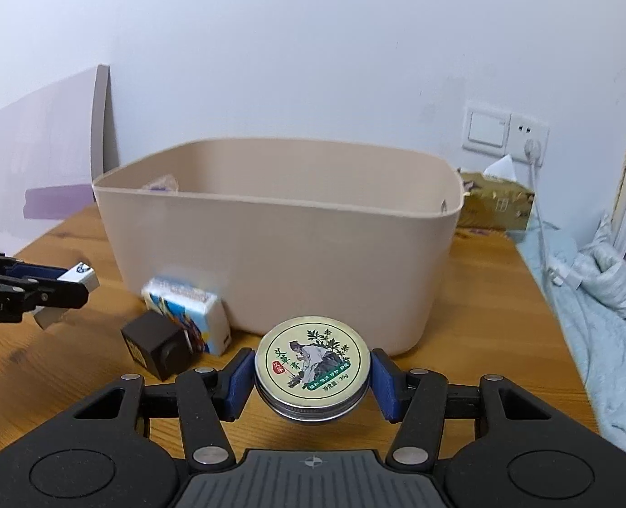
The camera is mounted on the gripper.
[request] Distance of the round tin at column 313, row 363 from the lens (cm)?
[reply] Roughly 13.1 cm from the viewpoint.
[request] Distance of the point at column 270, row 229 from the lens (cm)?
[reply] Roughly 19.3 cm from the viewpoint.
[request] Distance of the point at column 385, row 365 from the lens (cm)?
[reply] Roughly 11.6 cm from the viewpoint.
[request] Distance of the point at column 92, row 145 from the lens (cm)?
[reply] Roughly 65.1 cm from the viewpoint.
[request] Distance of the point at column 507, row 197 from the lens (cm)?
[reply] Roughly 43.4 cm from the viewpoint.
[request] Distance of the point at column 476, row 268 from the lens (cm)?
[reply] Roughly 36.4 cm from the viewpoint.
